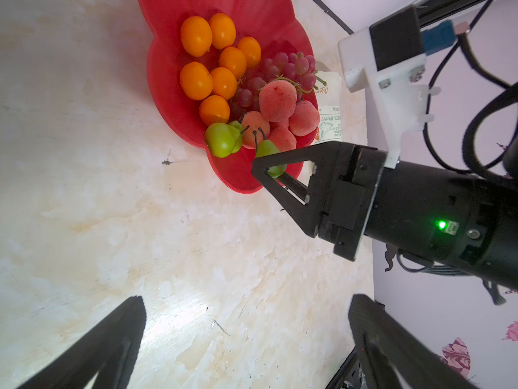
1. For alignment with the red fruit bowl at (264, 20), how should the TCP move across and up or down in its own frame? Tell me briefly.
Shift 3.0 cm to the right and 14.0 cm up.
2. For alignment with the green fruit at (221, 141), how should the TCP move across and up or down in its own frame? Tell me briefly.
Shift 2.0 cm to the left and 2.9 cm up.
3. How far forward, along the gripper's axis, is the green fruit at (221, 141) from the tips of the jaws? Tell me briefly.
Approx. 14.5 cm.
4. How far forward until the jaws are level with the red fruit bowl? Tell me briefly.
Approx. 28.2 cm.
